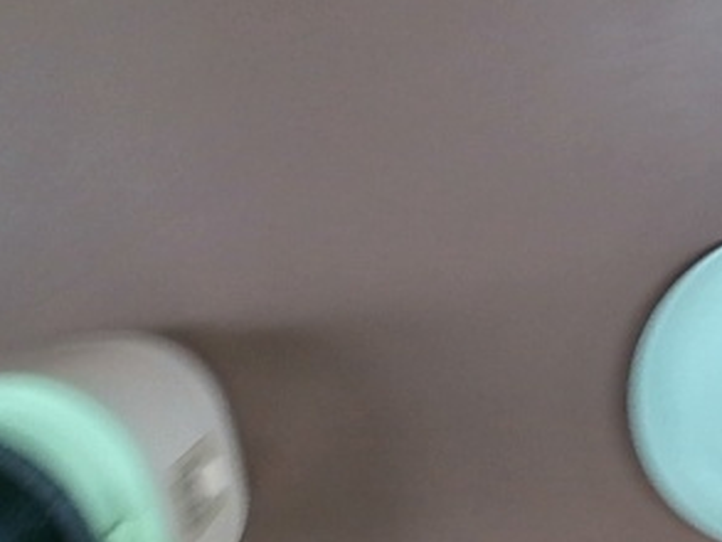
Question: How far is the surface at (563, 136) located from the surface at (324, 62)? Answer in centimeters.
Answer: Approximately 14.0 centimeters.

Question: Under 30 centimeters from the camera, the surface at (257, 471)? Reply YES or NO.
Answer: NO.

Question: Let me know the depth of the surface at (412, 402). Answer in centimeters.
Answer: Roughly 57.4 centimeters from the viewpoint.

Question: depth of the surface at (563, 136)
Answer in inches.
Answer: It's roughly 21.2 inches from the lens.

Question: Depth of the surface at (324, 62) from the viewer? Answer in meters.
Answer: The camera is 0.560 meters from the surface at (324, 62).

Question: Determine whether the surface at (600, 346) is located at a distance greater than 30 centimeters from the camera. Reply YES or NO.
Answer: YES.

